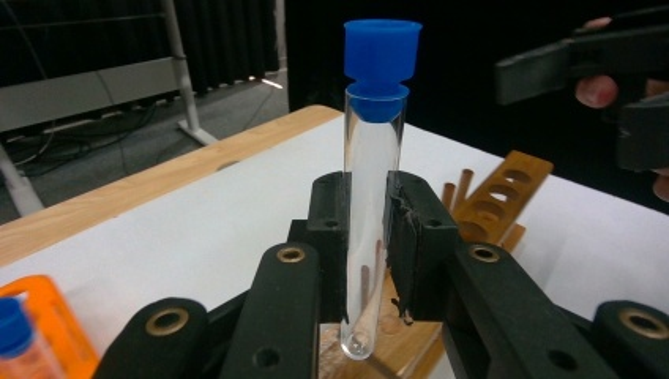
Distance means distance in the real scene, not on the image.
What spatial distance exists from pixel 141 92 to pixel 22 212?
0.658m

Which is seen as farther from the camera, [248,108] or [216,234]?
[248,108]

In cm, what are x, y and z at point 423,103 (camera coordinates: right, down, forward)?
(28.3, -26.9, 106.9)

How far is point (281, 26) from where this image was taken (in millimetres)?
2517

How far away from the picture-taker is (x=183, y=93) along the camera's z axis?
1612mm

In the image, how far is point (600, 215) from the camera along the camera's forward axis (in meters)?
0.376

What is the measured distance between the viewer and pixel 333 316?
0.087 m

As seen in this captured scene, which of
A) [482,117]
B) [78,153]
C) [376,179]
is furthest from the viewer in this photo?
[78,153]

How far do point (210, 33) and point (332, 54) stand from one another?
1092mm

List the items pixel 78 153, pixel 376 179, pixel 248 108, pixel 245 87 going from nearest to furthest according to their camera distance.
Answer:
pixel 376 179 < pixel 78 153 < pixel 248 108 < pixel 245 87

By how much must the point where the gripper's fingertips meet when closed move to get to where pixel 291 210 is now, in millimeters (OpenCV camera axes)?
(-55, 16, 247)

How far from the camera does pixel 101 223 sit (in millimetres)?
330

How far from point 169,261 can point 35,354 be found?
0.526ft

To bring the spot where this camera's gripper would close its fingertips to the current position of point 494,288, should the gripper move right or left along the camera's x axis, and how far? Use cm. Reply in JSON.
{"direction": "right", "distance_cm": 1.7}

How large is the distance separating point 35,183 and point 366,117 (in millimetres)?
1776

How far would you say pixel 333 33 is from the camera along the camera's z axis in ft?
4.229

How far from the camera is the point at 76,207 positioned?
37.7 cm

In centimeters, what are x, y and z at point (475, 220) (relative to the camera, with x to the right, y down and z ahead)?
(9.3, 2.0, 22.4)

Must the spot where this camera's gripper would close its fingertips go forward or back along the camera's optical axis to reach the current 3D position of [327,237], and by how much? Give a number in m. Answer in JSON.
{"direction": "back", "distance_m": 0.037}

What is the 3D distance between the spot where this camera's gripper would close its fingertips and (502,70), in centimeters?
14.5

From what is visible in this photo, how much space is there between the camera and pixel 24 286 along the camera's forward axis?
0.212 meters

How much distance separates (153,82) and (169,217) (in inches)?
57.85

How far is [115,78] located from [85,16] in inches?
15.13

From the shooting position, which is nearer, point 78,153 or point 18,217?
point 18,217

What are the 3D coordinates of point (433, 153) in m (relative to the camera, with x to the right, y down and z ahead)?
(0.138, -0.049, 0.472)

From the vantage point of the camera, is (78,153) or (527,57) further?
(78,153)

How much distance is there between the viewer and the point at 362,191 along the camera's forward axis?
7.7cm
